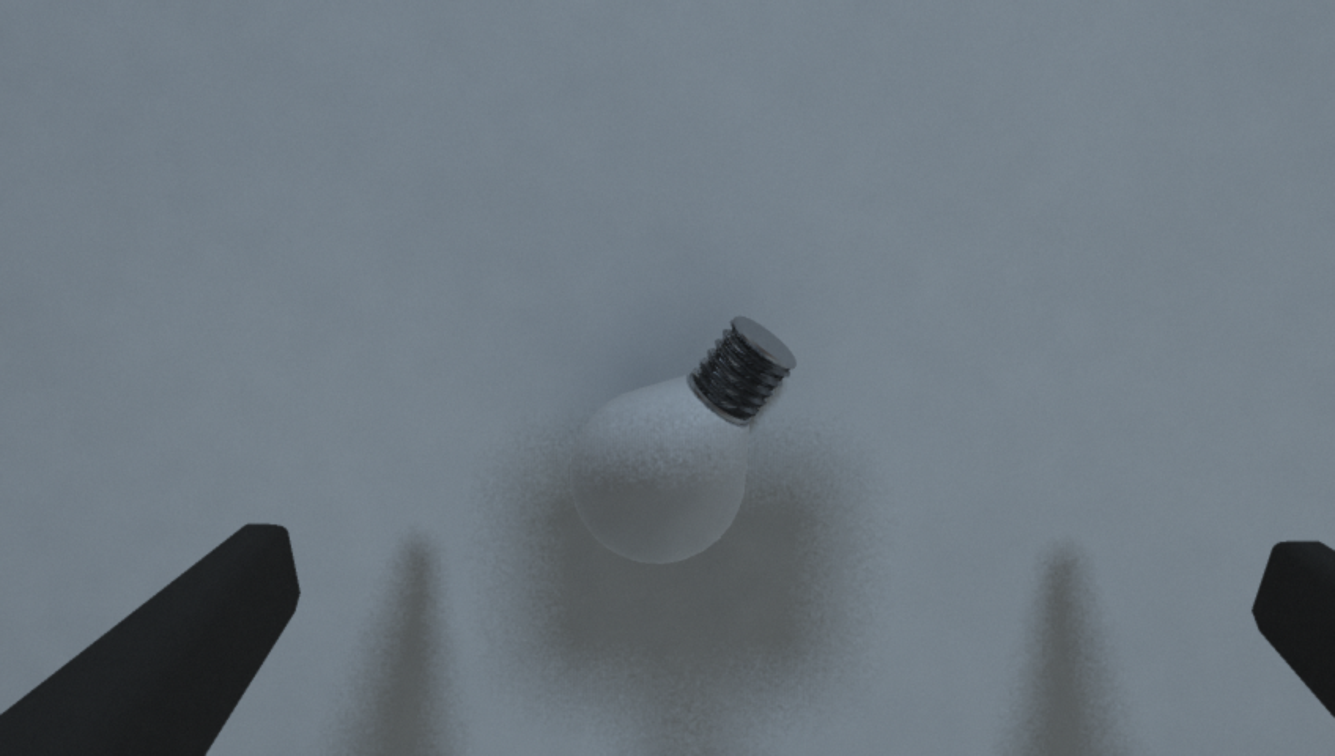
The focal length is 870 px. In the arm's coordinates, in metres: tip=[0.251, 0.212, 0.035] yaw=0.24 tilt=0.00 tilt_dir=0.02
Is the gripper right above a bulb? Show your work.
Bulb: at (677, 451)
Spot straight below the gripper: (745, 384)
Gap right in the image ≈ -0.010 m
Gap up in the image ≈ 0.000 m
Image right, in the arm's axes = (cos(yaw), sin(yaw)) = (cos(0.24), sin(0.24)) = (0.971, 0.238)
Image up, in the arm's axes = (-sin(yaw), cos(yaw)) = (-0.238, 0.971)
Move = gap right * image right + gap up * image up = -0.010 * (0.971, 0.238) + 0.000 * (-0.238, 0.971) = (-0.010, -0.002) m
Target = tip + move = (0.251, 0.212) + (-0.010, -0.002) = (0.241, 0.210) m
Distance to move = sqrt((-0.010)^2 + (-0.002)^2) = 0.010 m
Lined up (within 0.02 m)? 0.010 < 0.02, so yes
